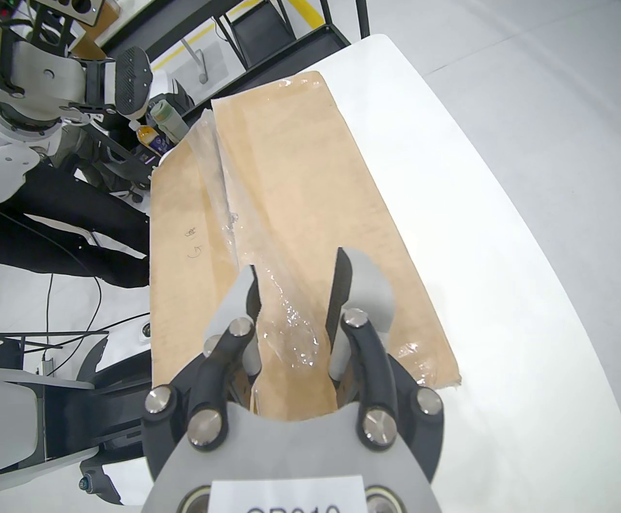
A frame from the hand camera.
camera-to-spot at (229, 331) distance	8.2 centimeters
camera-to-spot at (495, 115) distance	89.0 centimeters
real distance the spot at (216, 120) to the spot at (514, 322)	40.0 centimeters
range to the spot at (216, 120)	24.8 centimeters
